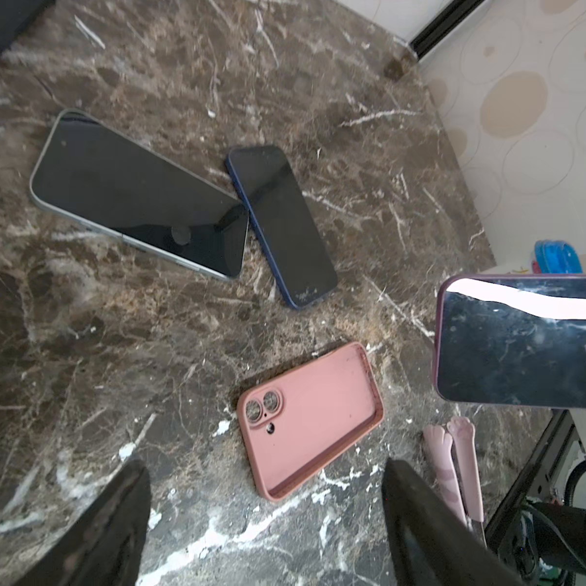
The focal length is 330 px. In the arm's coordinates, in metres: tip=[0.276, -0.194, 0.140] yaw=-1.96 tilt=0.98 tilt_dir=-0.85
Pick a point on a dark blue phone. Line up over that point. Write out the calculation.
Dark blue phone: at (260, 169)
Going straight down, the gripper lands at: (141, 458)
Gap right in the picture ≈ 0.072 m
Gap up in the picture ≈ 0.222 m
Picture right, in the arm's axes = (cos(yaw), sin(yaw)) = (cos(-1.96), sin(-1.96)) = (-0.379, -0.925)
Picture up, in the arm's axes = (-sin(yaw), cos(yaw)) = (0.925, -0.379)
Move = gap right * picture right + gap up * picture up = 0.072 * (-0.379, -0.925) + 0.222 * (0.925, -0.379) = (0.178, -0.151) m
New position = tip + move = (0.276, -0.194) + (0.178, -0.151) = (0.454, -0.345) m
Distance to move = sqrt(0.178^2 + (-0.151)^2) = 0.233 m
Already lined up (within 0.02 m)? 0.233 >= 0.02, so no
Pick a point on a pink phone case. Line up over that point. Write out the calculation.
Pink phone case: at (325, 411)
Going straight down, the gripper lands at: (141, 458)
Gap right in the picture ≈ 0.149 m
Gap up in the picture ≈ 0.027 m
Picture right, in the arm's axes = (cos(yaw), sin(yaw)) = (cos(-1.96), sin(-1.96)) = (-0.379, -0.925)
Picture up, in the arm's axes = (-sin(yaw), cos(yaw)) = (0.925, -0.379)
Move = gap right * picture right + gap up * picture up = 0.149 * (-0.379, -0.925) + 0.027 * (0.925, -0.379) = (-0.031, -0.148) m
New position = tip + move = (0.276, -0.194) + (-0.031, -0.148) = (0.245, -0.342) m
Distance to move = sqrt((-0.031)^2 + (-0.148)^2) = 0.151 m
Already lined up (within 0.02 m)? 0.151 >= 0.02, so no
